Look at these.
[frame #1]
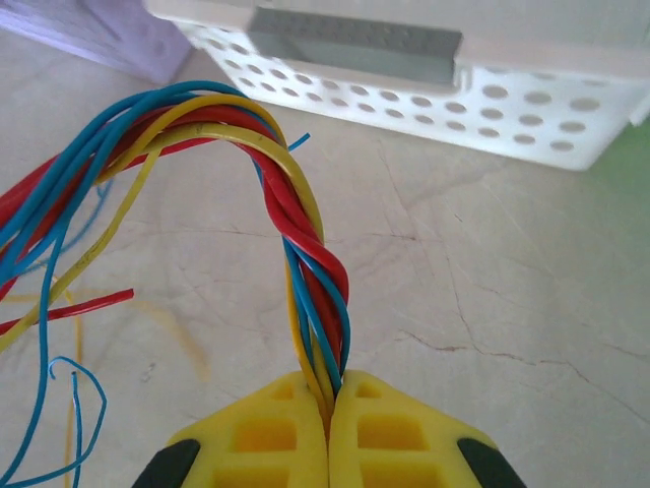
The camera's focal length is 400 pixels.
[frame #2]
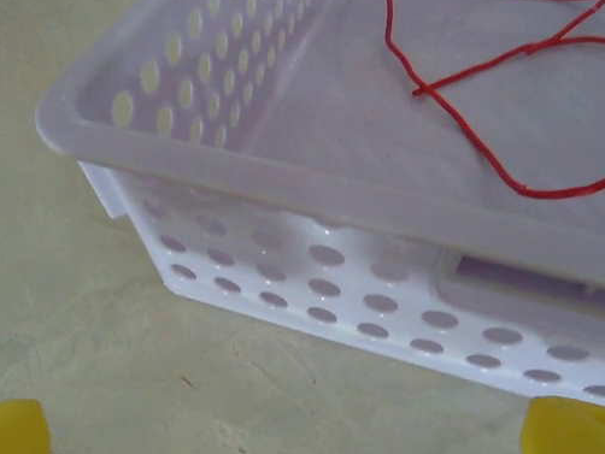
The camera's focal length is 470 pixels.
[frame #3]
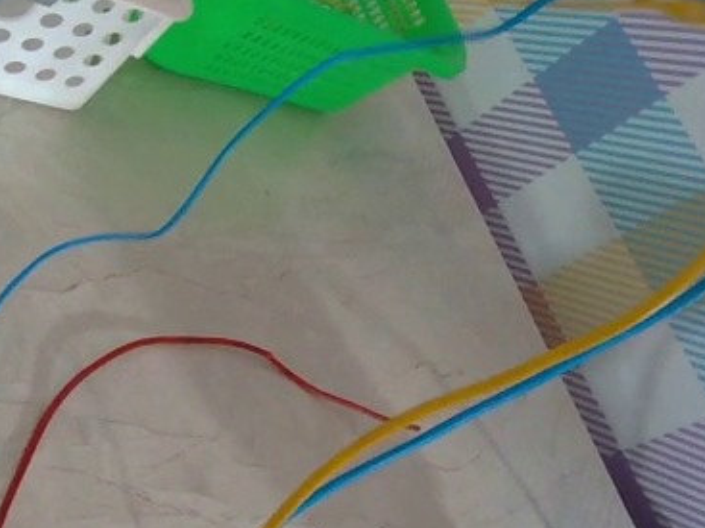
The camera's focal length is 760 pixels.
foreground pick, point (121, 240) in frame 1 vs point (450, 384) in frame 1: point (450, 384) in frame 1
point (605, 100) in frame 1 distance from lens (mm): 126
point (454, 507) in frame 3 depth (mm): 433
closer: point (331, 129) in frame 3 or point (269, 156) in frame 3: point (269, 156) in frame 3
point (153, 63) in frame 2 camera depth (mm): 130
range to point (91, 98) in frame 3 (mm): 376
